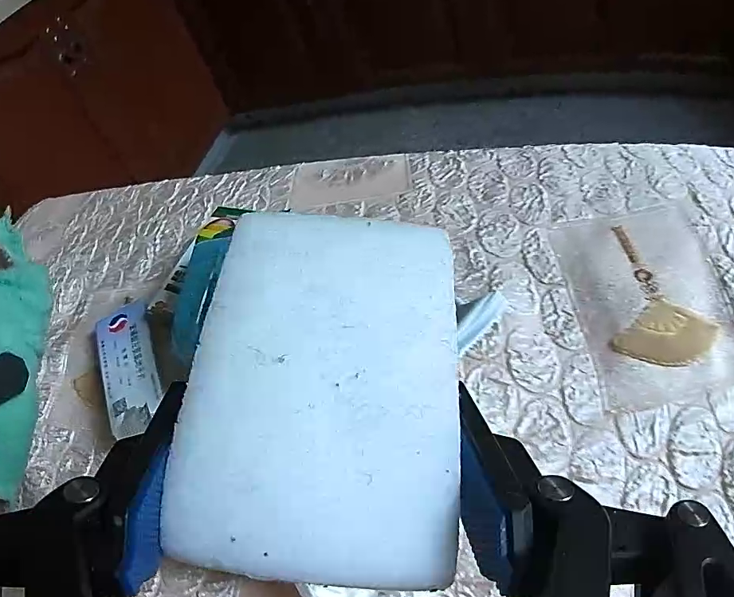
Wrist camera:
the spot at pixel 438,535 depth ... 8.4 cm.
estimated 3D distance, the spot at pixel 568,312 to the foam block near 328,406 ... 21.7 cm.
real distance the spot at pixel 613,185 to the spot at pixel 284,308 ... 29.8 cm.
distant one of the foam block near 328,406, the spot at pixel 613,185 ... The spot at pixel 613,185.
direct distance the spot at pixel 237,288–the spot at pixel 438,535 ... 6.7 cm.
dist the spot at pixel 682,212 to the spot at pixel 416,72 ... 112.5 cm.
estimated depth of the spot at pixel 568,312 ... 27.2 cm.
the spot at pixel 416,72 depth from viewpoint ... 125.7 cm.
